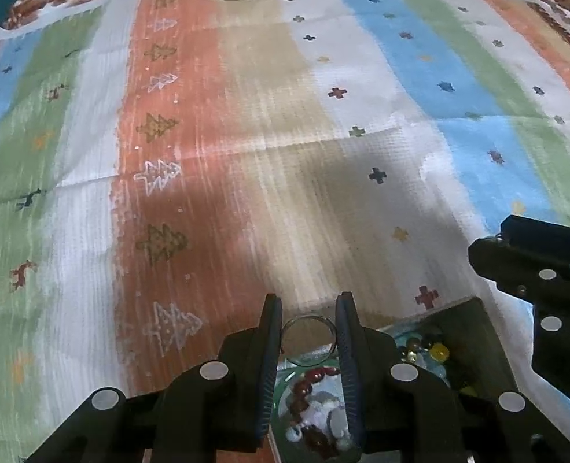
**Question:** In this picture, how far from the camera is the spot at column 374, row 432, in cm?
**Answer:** Somewhere near 6.3 centimetres.

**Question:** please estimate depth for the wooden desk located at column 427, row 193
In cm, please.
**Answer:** I don't see the wooden desk anywhere in the frame.

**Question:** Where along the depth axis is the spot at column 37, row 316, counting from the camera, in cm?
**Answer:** Around 23.3 centimetres.

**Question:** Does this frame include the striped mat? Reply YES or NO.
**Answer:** YES

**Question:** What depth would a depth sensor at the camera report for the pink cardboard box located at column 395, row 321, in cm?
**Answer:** I don't see a pink cardboard box.

